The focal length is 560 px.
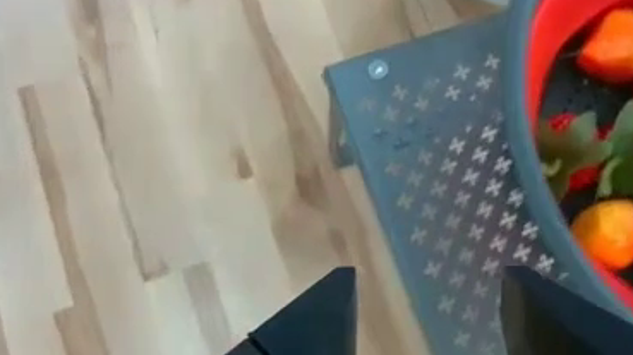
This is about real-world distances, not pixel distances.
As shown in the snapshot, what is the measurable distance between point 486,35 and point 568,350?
217mm

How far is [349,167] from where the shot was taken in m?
0.39

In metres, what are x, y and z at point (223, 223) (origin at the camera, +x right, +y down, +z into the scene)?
(-0.060, 0.031, 0.382)

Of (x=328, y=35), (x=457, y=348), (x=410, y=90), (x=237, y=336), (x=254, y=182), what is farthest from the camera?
(x=328, y=35)

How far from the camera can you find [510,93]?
17.0 cm

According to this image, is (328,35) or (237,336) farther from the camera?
(328,35)

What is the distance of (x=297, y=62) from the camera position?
0.41 metres

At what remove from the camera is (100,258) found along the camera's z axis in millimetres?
378

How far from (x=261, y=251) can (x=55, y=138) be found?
6.22 inches

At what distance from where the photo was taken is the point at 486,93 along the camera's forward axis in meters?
0.26

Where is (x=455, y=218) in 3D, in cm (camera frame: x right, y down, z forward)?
(6.2, 1.8, 24.2)

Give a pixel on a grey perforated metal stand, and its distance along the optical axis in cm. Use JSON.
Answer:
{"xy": [434, 172], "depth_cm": 24.7}

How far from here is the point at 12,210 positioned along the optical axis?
1.273ft

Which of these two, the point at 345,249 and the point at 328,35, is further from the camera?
the point at 328,35

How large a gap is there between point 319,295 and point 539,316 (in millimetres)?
35

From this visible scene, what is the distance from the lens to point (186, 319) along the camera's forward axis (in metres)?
0.37

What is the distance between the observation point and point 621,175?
0.21 meters

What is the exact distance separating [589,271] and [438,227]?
89 mm
